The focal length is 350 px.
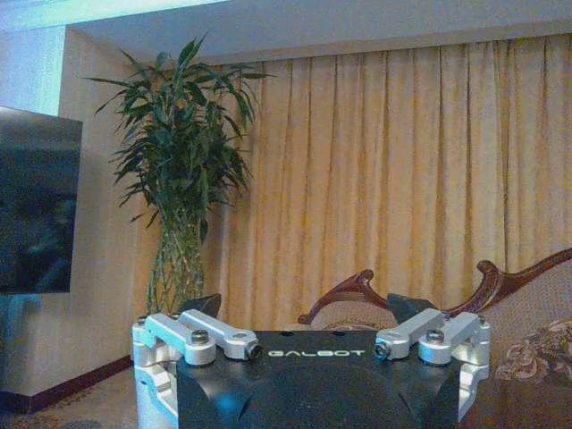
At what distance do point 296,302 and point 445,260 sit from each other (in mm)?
1010

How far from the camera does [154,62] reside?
2480 mm

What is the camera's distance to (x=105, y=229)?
8.065 feet

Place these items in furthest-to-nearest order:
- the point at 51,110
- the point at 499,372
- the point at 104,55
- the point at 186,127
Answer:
1. the point at 104,55
2. the point at 51,110
3. the point at 186,127
4. the point at 499,372

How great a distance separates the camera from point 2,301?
1975mm

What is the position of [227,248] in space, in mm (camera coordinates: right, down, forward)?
(-436, 211, 2554)

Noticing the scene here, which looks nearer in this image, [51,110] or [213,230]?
[51,110]

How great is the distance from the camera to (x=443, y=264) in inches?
85.78

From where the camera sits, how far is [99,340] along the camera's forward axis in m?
2.43

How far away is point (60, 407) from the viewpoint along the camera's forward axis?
204.0cm

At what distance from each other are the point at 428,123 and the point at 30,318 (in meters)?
2.69

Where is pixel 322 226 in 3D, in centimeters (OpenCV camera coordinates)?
(23.7, 5.3, 242.3)

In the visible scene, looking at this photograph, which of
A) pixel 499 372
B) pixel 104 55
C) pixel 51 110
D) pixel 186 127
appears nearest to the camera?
pixel 499 372

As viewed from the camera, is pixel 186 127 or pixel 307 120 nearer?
pixel 186 127

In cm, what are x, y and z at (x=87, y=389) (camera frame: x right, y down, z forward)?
(-131.1, 111.5, 228.1)

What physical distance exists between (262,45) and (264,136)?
601mm

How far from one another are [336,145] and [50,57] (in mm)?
1863

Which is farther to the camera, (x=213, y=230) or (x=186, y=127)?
(x=213, y=230)

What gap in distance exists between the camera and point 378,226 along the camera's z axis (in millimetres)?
2300

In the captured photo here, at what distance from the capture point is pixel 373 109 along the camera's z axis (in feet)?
7.80

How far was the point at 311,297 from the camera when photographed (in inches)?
95.07

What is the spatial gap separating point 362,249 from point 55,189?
1827mm

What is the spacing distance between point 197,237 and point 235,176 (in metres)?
0.48
